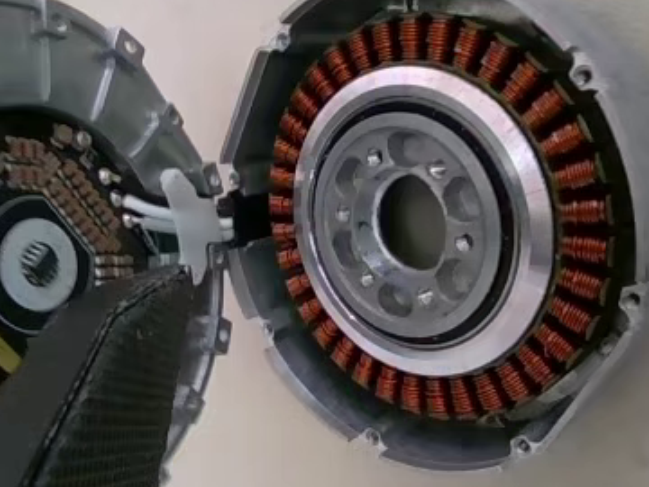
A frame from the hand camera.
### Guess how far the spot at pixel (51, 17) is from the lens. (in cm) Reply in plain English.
Somewhere near 12.3 cm.

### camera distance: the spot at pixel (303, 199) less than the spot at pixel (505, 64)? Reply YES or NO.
NO

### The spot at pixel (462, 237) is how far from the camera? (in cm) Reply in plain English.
Roughly 12.3 cm.

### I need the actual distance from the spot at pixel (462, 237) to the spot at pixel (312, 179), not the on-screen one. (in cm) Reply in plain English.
Around 3.5 cm.

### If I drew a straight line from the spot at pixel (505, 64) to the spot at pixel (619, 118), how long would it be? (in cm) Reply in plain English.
Approximately 2.2 cm.

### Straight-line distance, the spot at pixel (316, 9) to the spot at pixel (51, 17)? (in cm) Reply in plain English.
4.7 cm

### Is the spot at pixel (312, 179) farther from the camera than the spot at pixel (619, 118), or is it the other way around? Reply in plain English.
The farther one is the spot at pixel (312, 179).

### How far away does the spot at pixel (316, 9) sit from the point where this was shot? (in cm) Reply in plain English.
13.2 cm.

